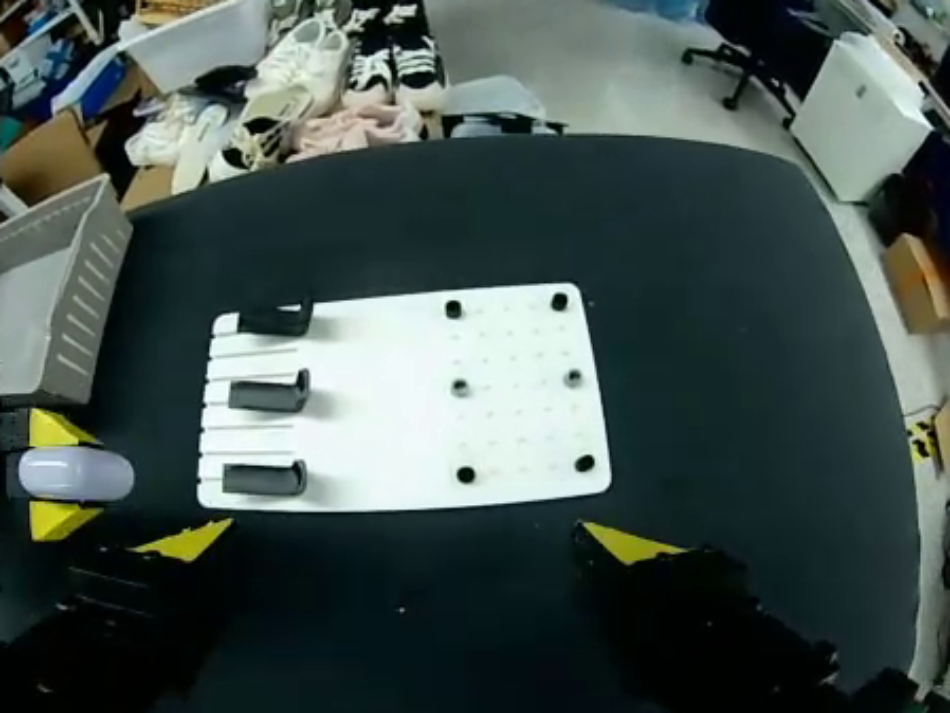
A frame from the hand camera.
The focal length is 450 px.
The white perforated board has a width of 6.2 inches.
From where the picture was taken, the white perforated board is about 12.0 inches away.
